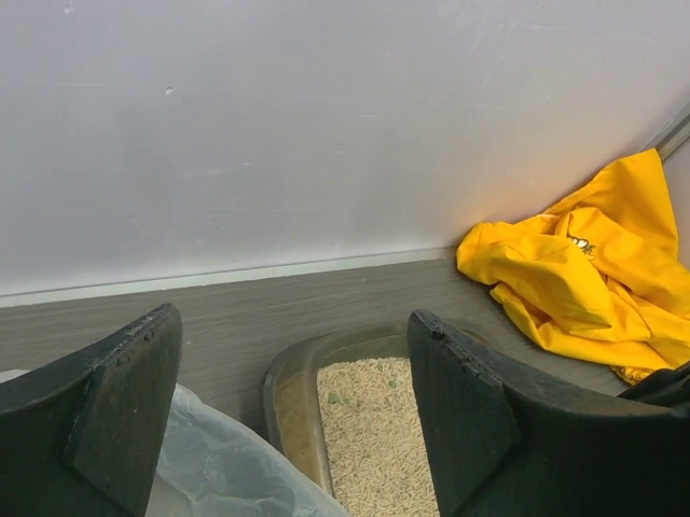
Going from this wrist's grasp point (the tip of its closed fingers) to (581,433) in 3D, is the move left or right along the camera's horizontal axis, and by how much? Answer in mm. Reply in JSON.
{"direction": "right", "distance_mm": 46}

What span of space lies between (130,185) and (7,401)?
0.380 meters

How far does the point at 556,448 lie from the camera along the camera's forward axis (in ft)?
0.214

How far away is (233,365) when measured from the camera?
476mm

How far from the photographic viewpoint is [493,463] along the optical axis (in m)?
0.085

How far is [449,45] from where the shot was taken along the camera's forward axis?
1.426 ft

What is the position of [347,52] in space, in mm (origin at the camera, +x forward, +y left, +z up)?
(396, -1, 175)

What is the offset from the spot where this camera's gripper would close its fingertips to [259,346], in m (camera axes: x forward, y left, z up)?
(0.352, 0.078, -0.077)

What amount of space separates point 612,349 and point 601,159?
27.1 cm

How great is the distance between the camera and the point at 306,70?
39.3 cm

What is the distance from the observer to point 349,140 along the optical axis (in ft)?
1.564

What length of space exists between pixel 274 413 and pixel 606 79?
52.3cm

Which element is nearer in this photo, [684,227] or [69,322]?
[69,322]

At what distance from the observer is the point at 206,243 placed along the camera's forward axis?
0.510 metres

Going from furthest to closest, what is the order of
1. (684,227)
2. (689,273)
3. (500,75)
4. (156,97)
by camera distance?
(684,227)
(689,273)
(500,75)
(156,97)

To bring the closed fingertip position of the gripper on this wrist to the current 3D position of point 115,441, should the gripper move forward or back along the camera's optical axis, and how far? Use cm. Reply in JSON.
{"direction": "back", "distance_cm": 5.6}

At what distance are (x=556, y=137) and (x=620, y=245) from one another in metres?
0.209

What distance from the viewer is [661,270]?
668mm

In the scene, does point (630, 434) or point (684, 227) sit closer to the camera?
point (630, 434)

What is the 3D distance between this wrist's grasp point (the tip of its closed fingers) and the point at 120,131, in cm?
29.9

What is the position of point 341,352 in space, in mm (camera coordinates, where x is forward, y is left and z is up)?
(485, 5, -98)

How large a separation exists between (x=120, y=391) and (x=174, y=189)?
36.8 cm

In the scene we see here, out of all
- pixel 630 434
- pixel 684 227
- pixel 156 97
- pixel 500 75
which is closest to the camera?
pixel 630 434

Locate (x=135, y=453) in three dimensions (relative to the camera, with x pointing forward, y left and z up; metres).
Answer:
(0.104, 0.049, -0.046)

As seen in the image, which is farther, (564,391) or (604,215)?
(604,215)

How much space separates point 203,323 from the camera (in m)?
0.495

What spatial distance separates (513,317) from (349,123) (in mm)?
362
